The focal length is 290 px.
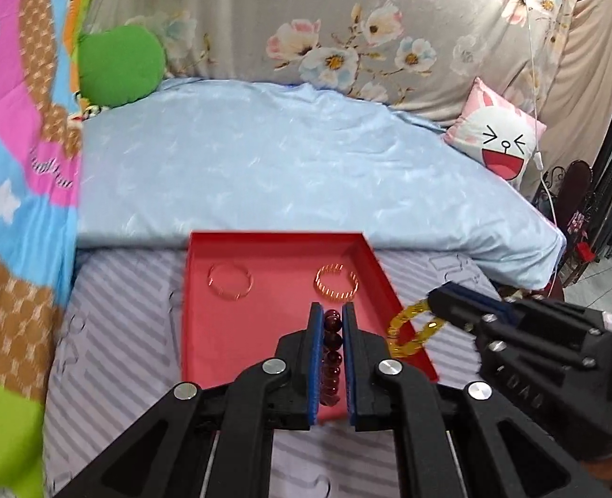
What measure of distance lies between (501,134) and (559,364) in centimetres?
112.4

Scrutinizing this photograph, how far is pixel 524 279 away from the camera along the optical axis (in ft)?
1.794

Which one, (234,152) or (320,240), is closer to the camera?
(320,240)

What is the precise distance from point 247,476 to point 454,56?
1.312m

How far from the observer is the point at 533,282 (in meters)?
0.551

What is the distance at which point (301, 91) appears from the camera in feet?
3.019

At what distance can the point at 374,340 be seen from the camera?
9.1cm

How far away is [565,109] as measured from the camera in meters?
0.809

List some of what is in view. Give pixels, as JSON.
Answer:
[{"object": "dark red round-bead bracelet", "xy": [332, 356]}]

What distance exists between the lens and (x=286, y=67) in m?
0.914

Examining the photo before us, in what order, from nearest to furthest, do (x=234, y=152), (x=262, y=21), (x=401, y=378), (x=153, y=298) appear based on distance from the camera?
(x=401, y=378) < (x=153, y=298) < (x=234, y=152) < (x=262, y=21)

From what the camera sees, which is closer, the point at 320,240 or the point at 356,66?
the point at 320,240

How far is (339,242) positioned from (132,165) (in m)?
0.388

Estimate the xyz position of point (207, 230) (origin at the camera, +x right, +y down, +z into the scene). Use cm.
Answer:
(-13.2, -2.4, 37.3)

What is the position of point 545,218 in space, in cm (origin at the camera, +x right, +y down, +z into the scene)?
(79.6, -9.1, 72.5)

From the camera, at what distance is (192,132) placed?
58.2 cm

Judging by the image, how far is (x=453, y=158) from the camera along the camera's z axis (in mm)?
879

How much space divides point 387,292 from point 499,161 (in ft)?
3.035
